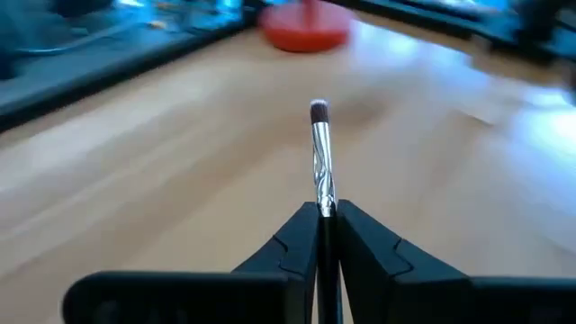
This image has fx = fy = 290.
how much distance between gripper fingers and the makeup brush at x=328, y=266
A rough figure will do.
Distance is 0.02 m.
